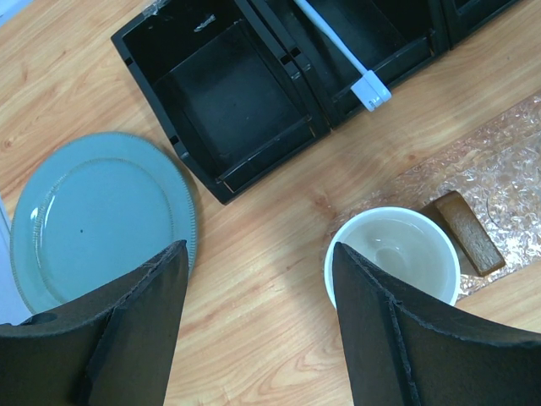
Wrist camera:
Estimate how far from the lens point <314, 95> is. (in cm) Around 30.4cm.
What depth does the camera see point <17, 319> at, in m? It's about 0.420m away.
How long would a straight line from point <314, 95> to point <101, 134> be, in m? I'd say 0.240m.
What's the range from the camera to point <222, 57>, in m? I'd estimate 0.390m.
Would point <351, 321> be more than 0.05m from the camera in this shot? yes
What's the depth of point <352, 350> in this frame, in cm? That's 11.5cm.
